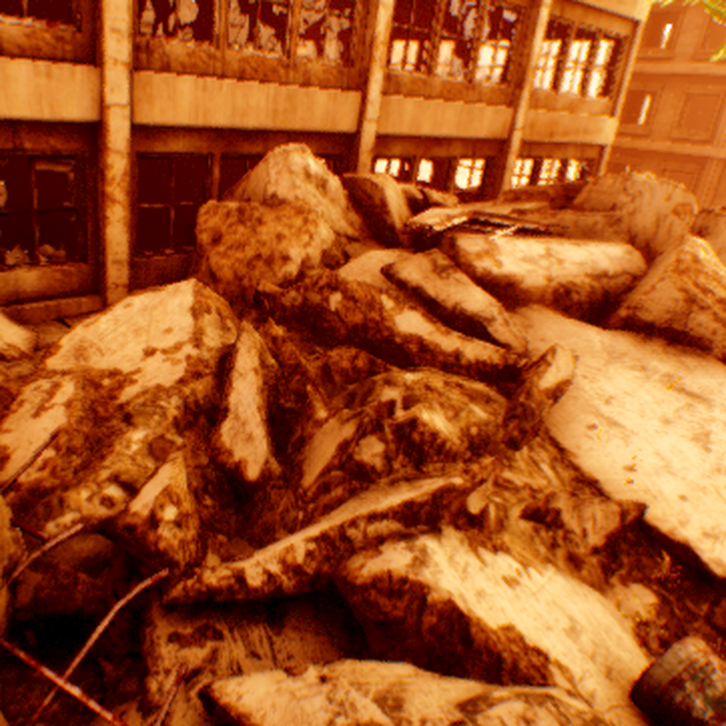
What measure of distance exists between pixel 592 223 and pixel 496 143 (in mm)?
5752

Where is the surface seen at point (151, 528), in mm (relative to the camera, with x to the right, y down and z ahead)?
(-1198, 927, 3451)

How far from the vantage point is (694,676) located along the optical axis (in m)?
3.90

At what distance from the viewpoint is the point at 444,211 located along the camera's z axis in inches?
392

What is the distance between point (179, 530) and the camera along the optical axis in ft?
11.6

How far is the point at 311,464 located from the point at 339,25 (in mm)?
22186

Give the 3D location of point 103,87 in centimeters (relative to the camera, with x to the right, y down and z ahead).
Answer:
(-339, -359, 786)

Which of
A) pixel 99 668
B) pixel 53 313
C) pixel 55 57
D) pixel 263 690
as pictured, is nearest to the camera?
pixel 263 690

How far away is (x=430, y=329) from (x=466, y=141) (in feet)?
28.7

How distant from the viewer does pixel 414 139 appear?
13.1 meters

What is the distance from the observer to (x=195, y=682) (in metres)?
3.30

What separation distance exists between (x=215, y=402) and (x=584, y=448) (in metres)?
3.71

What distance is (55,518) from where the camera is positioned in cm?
442

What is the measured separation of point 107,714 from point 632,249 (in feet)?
30.7

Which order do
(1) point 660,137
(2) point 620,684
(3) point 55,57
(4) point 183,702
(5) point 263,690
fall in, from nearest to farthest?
(5) point 263,690, (4) point 183,702, (2) point 620,684, (3) point 55,57, (1) point 660,137

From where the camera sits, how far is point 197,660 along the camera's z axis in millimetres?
3445

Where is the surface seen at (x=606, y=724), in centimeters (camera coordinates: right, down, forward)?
(103, 159, 305)

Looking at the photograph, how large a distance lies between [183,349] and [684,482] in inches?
195

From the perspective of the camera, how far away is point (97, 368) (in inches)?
236

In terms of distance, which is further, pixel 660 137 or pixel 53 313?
pixel 660 137

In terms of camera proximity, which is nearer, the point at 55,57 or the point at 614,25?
the point at 55,57

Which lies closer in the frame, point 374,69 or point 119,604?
point 119,604

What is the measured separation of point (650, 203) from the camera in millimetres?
10427
